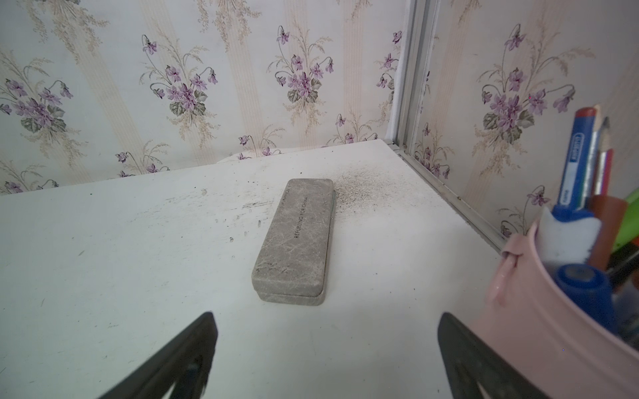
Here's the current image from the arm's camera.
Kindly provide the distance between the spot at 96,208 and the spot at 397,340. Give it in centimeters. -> Best guess: 45.4 cm.
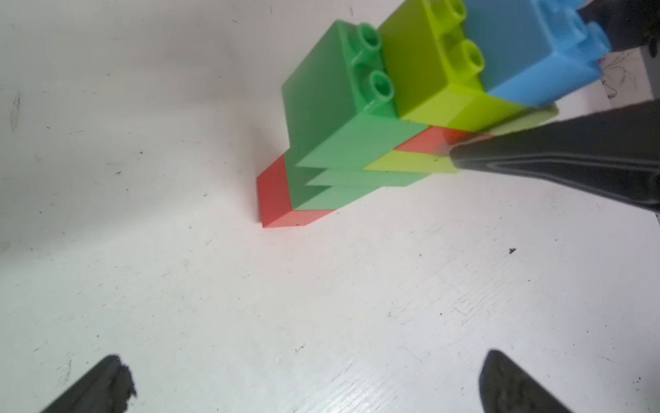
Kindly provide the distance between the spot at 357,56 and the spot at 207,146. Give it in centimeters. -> Best guess: 14.5 cm.
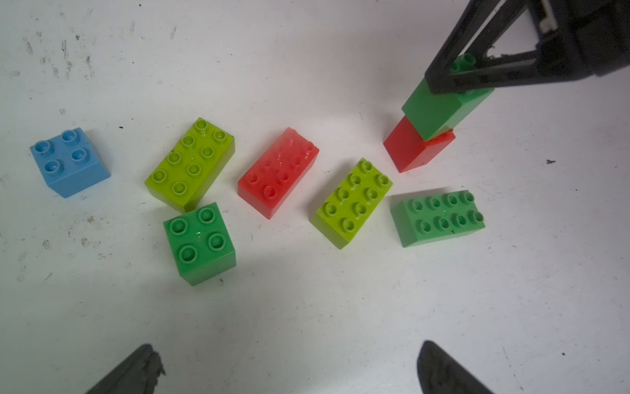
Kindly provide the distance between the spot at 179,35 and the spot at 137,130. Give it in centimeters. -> Best guess: 10.9 cm.
